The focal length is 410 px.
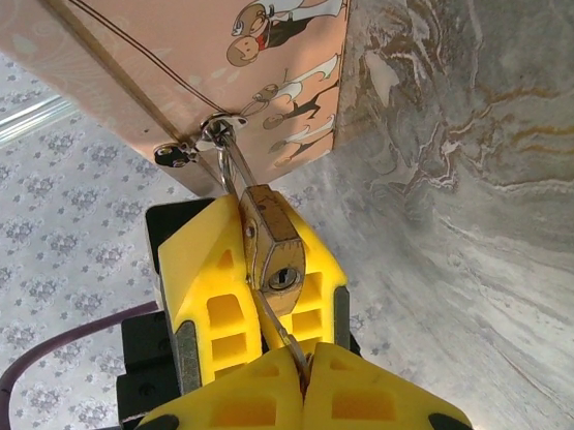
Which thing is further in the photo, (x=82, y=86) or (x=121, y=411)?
(x=121, y=411)

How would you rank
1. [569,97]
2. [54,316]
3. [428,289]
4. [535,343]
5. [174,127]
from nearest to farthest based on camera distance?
[569,97], [535,343], [174,127], [428,289], [54,316]

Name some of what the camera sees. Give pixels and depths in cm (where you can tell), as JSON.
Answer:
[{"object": "pink rectangular tin", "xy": [174, 31], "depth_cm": 10.6}, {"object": "thin silver key", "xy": [279, 331]}, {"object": "tiny brass-gold metal padlock", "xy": [270, 240], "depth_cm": 10.3}]

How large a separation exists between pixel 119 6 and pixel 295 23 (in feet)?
0.174

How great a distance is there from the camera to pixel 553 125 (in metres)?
0.069

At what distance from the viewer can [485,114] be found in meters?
0.086

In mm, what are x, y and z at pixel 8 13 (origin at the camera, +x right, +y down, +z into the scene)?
(-55, -40, 82)

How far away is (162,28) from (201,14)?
0.010 m

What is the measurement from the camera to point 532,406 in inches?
5.57

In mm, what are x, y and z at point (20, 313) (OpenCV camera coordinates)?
(-465, 173, 711)

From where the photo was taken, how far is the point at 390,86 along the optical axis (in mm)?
128

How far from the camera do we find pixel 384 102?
0.459 ft

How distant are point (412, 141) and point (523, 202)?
5.0cm

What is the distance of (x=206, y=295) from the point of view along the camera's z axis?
0.116 m

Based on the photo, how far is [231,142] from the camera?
5.85 inches

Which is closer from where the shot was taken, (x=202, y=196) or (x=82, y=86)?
(x=82, y=86)

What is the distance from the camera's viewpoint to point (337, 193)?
0.335 m
